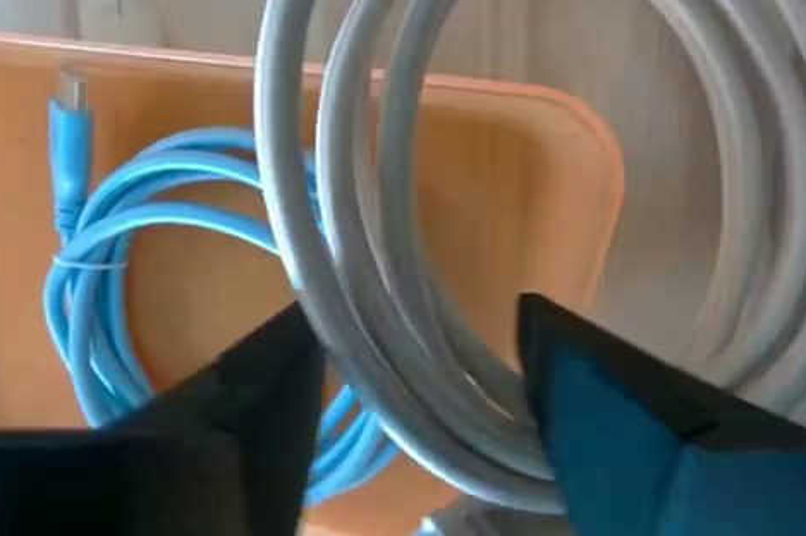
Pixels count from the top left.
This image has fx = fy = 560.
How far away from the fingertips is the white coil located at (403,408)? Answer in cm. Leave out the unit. 2.0
